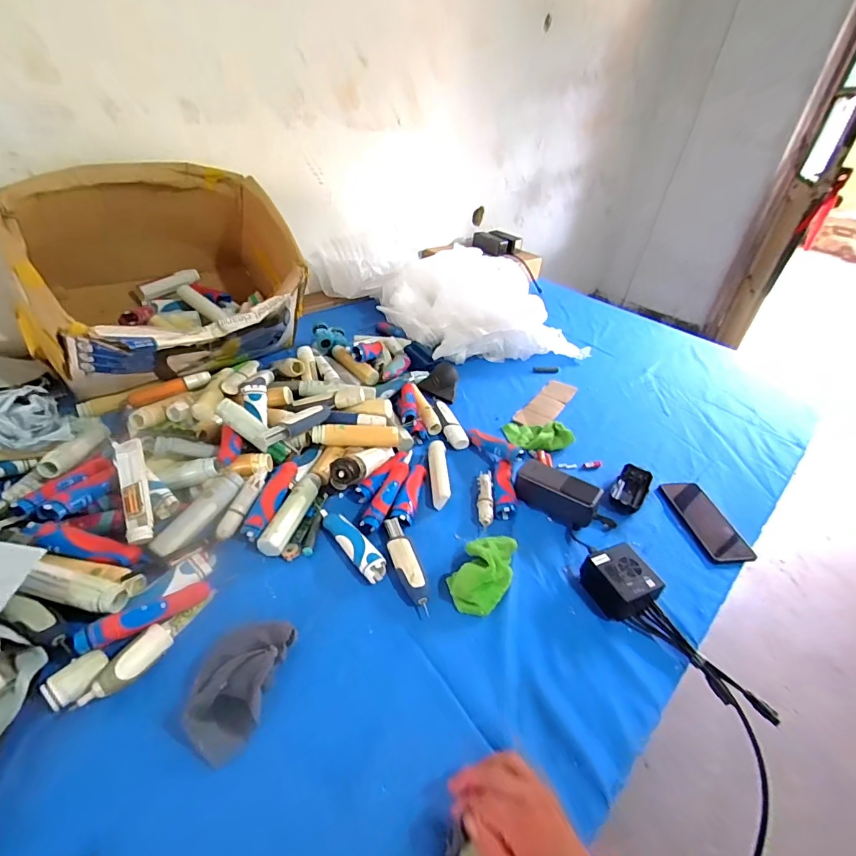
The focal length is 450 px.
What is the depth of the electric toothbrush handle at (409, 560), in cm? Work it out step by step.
Edge pixels: (386, 519), (426, 614)
Real span ~ 14.0 cm
Span in the image = sqrt((426 - 386)**2 + (614 - 519)**2) = 103 px
Depth = focal length * real span / span in the image = 450 * 14.0 / 103 = 61.2 cm
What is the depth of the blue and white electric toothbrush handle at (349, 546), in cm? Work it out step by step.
Edge pixels: (322, 509), (383, 578)
Real span ~ 13.0 cm
Span in the image = sqrt((383 - 322)**2 + (578 - 509)**2) = 92 px
Depth = focal length * real span / span in the image = 450 * 13.0 / 92 = 63.6 cm
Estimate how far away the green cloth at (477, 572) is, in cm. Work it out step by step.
Edge pixels: (506, 536), (461, 613)
Real span ~ 12.2 cm
Span in the image = sqrt((506 - 461)**2 + (613 - 536)**2) = 89 px
Depth = focal length * real span / span in the image = 450 * 12.2 / 89 = 61.7 cm
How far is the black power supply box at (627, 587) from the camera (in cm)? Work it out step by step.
Edge pixels: (591, 553), (642, 611)
Real span ~ 10.5 cm
Span in the image = sqrt((642 - 591)**2 + (611 - 553)**2) = 77 px
Depth = focal length * real span / span in the image = 450 * 10.5 / 77 = 61.4 cm
